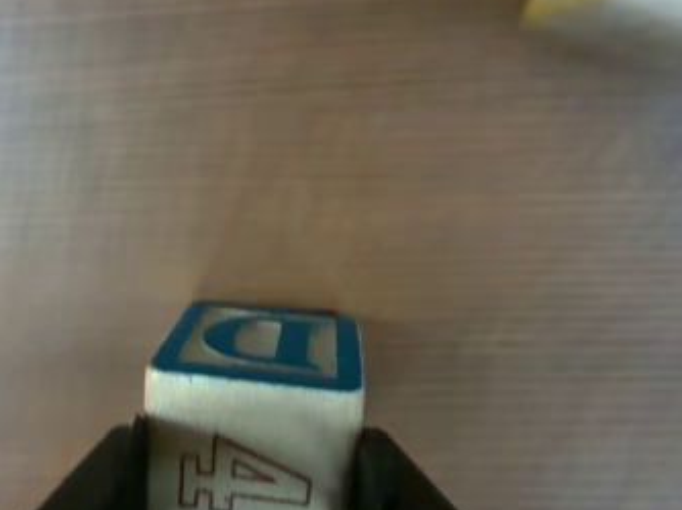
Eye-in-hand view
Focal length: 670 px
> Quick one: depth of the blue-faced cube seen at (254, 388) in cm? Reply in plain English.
Roughly 8.7 cm from the viewpoint.
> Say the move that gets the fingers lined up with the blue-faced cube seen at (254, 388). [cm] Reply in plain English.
Just 0.1 cm to the right and 1.4 cm up.
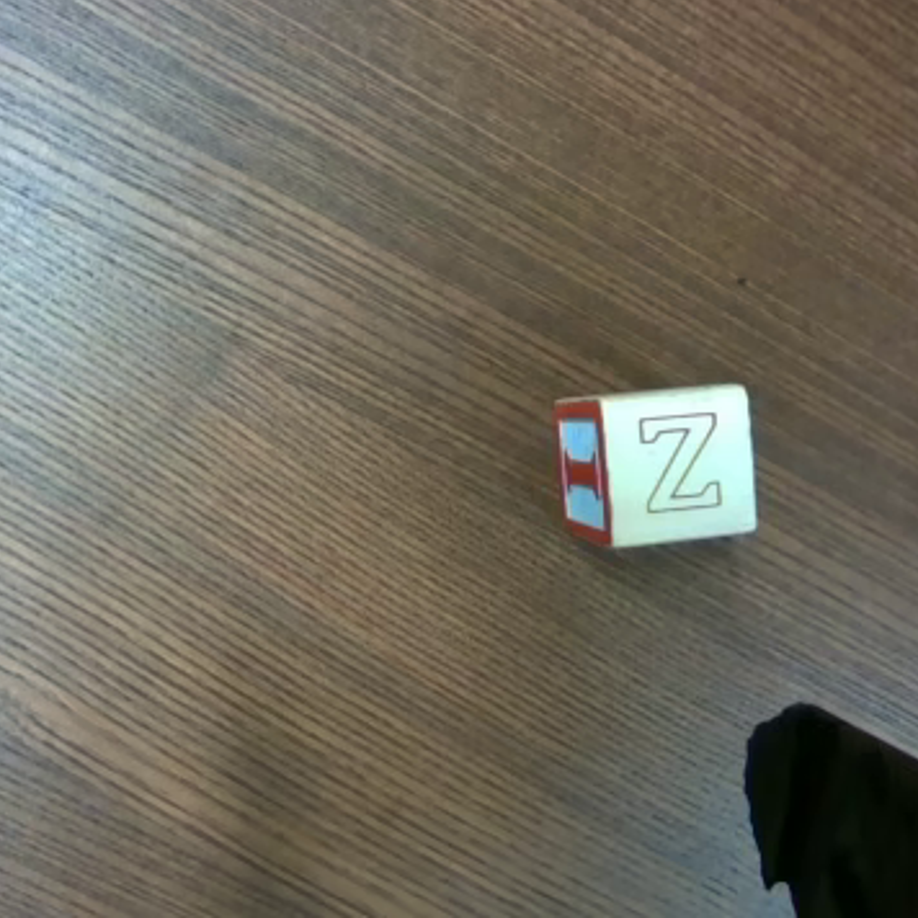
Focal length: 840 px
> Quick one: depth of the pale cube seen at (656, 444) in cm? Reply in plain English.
Roughly 16.3 cm from the viewpoint.
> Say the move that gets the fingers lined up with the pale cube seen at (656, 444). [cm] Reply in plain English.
Just 5.6 cm to the right and 0.2 cm up.
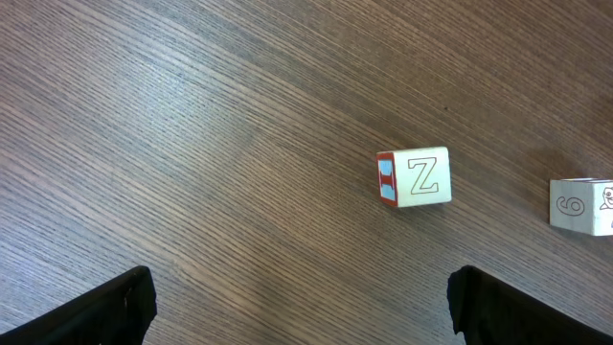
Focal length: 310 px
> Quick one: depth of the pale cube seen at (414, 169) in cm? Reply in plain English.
Roughly 16.3 cm from the viewpoint.
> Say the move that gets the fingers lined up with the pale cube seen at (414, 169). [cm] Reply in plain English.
Just 5.6 cm to the right and 0.2 cm up.
